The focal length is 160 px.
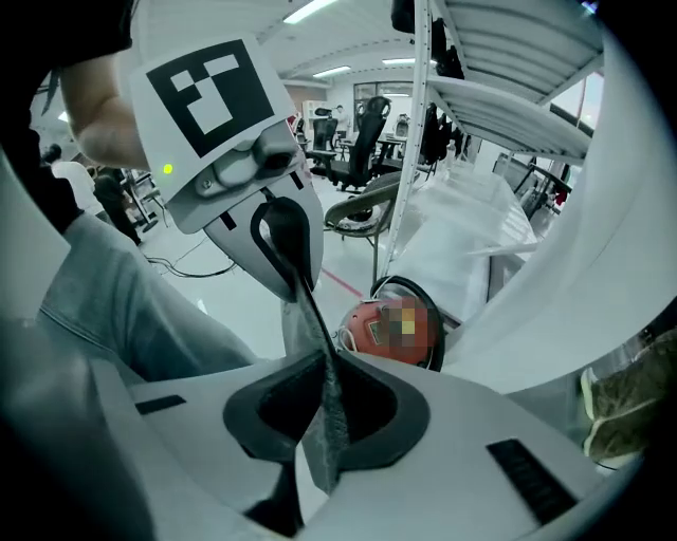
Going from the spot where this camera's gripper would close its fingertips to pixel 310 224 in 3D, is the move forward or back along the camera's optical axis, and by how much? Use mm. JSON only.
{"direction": "forward", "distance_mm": 39}

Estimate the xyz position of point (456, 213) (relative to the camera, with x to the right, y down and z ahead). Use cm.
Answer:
(47.0, -22.0, 52.3)

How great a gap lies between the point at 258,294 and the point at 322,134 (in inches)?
90.56

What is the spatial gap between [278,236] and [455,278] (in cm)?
102.5

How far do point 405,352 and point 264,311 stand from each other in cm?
87.3

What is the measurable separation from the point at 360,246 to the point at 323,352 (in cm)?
127.0

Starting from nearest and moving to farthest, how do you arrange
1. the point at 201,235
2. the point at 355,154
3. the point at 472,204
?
the point at 472,204 < the point at 355,154 < the point at 201,235

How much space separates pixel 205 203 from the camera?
0.282ft

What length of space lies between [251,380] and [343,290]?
100.8 cm

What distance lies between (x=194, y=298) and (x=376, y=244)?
1409mm

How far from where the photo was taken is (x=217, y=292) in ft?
3.51

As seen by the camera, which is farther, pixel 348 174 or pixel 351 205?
pixel 348 174

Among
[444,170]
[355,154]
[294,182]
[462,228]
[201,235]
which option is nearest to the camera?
[294,182]

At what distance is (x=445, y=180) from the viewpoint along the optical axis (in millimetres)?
768

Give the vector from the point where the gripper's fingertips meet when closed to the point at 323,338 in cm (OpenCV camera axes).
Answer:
(-0.3, -0.1, 1.1)

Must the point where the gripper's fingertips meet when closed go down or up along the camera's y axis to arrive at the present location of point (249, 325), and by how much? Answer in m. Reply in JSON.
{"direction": "down", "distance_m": 0.296}

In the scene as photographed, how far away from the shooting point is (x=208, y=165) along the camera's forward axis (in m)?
0.07

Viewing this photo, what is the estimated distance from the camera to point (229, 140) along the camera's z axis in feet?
0.22

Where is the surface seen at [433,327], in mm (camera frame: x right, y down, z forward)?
(312, 182, 455)

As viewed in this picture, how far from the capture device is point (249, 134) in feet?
0.24

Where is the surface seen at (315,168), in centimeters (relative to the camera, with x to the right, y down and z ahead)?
(-19.9, -101.3, 143.6)

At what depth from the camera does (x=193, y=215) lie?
8.2cm

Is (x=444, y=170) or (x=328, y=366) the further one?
(x=444, y=170)

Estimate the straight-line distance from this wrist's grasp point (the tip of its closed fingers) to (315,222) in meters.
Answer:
0.11

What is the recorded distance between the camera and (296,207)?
5.35 inches

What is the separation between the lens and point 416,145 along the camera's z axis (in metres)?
0.39

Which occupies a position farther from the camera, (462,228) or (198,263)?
(198,263)
